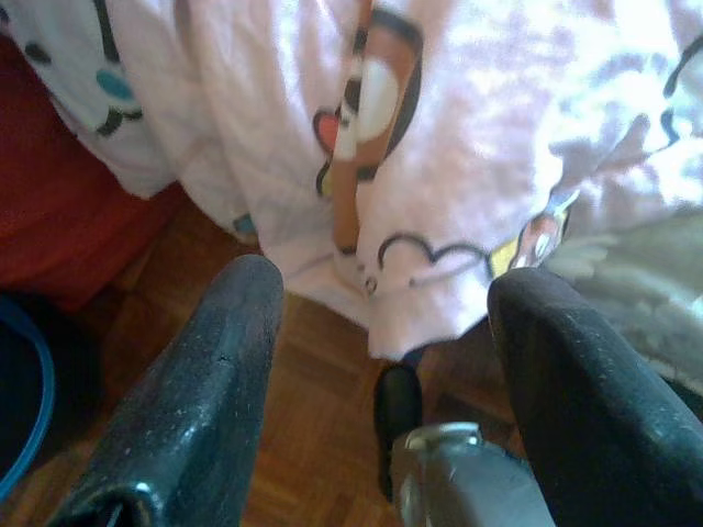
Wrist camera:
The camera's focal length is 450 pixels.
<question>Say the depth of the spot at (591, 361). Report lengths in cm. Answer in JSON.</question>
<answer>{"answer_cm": 6.5}</answer>
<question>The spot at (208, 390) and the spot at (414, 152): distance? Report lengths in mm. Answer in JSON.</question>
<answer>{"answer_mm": 206}</answer>
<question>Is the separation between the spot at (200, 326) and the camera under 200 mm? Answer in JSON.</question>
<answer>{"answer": true}</answer>
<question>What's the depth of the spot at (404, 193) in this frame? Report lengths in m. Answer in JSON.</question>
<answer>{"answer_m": 0.251}</answer>
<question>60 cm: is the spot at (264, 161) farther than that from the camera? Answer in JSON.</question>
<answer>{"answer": false}</answer>
